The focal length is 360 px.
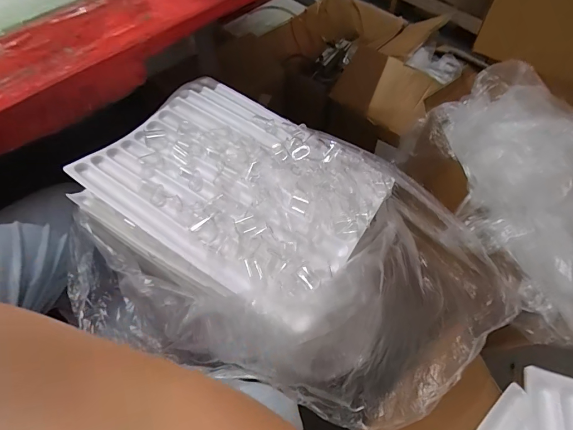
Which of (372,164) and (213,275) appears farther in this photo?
(372,164)

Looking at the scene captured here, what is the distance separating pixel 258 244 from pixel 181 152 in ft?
0.665

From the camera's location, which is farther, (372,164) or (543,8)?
(543,8)

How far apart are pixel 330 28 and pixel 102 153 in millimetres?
1064

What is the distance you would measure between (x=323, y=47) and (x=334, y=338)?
3.647ft

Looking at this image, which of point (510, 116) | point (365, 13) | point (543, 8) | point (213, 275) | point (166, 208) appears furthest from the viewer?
point (365, 13)

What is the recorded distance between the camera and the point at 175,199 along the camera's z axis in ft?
1.643

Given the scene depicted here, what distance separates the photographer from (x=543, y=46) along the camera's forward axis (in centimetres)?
101.5

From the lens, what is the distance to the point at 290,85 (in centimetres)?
109.2

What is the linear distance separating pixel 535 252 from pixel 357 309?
12.08 inches

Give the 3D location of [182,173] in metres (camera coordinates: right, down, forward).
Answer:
(-0.155, -0.062, 0.540)

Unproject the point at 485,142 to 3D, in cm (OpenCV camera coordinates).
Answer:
(34.1, -12.4, 62.0)

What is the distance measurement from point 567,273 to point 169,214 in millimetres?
546

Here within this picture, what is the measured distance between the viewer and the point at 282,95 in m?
1.120

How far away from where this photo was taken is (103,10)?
0.617 metres

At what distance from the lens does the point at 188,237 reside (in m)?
0.481

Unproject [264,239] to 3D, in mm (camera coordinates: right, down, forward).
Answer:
(-30, 33, 477)

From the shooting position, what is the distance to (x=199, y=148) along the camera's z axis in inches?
22.32

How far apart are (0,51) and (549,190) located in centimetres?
90.4

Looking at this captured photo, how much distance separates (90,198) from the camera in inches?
21.46

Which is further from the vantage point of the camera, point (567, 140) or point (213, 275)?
point (567, 140)

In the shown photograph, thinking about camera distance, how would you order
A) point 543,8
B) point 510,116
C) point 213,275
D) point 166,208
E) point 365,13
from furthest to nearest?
point 365,13 → point 543,8 → point 510,116 → point 166,208 → point 213,275

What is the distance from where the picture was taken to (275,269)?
46.0cm
